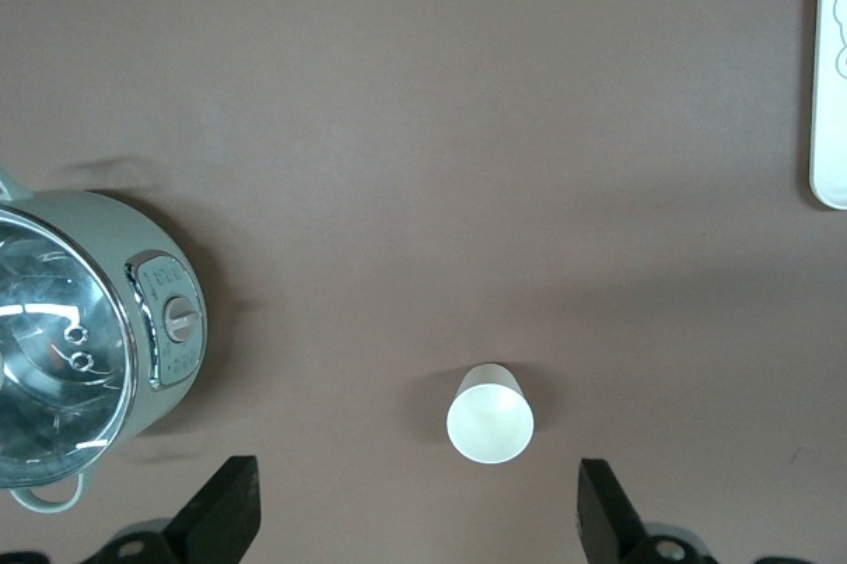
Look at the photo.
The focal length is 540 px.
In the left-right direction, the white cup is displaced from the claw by 4.3 cm to the right.
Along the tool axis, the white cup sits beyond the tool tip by 30.8 cm.
